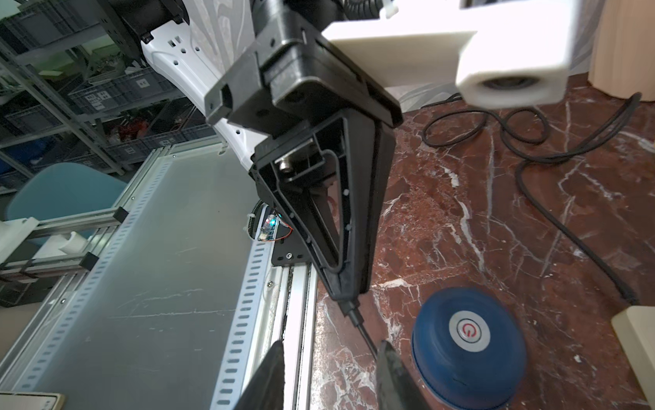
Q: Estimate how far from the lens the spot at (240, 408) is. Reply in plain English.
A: 2.6 inches from the camera.
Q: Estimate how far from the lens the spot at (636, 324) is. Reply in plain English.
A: 9.9 inches from the camera.
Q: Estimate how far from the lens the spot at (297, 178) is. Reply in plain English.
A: 5.5 inches from the camera.
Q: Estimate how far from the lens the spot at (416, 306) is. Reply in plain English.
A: 13.5 inches from the camera.
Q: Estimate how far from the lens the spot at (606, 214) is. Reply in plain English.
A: 13.7 inches from the camera.
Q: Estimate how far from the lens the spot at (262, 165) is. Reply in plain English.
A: 5.5 inches from the camera.
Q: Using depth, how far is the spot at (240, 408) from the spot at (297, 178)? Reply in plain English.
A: Approximately 3.7 inches.
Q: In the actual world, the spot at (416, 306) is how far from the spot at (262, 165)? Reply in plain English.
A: They're about 11.5 inches apart.
